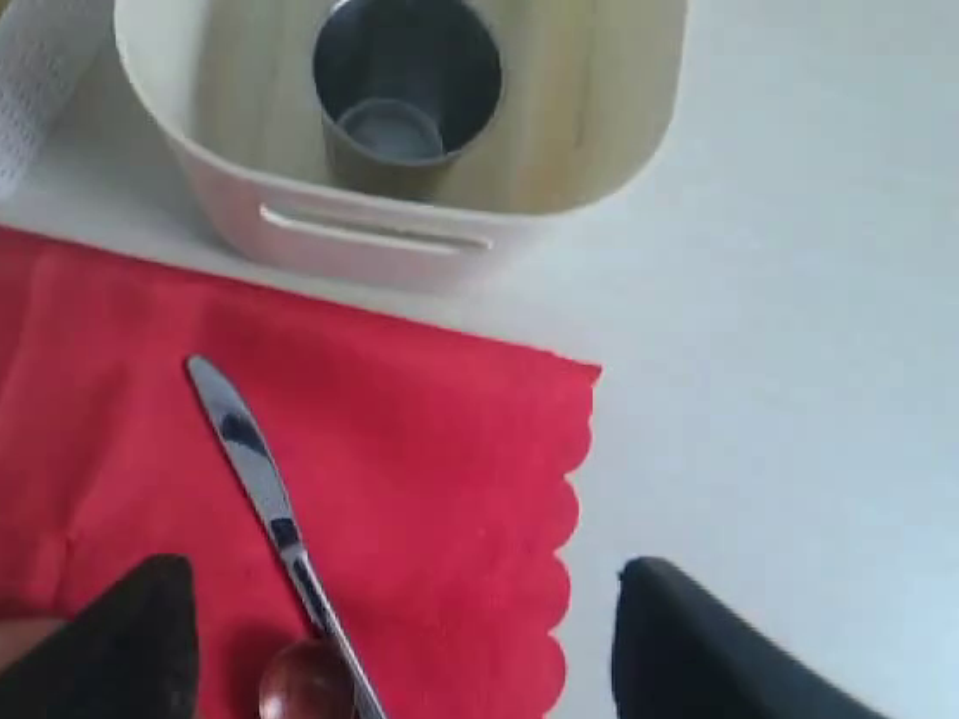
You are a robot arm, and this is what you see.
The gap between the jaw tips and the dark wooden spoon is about 26 cm.
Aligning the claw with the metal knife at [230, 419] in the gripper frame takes 7 cm left and 7 cm down.
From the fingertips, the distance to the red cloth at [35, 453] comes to 29 cm.
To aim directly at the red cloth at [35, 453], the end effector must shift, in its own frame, down.
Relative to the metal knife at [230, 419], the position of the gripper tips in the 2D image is lower.
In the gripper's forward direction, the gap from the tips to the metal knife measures 24 cm.
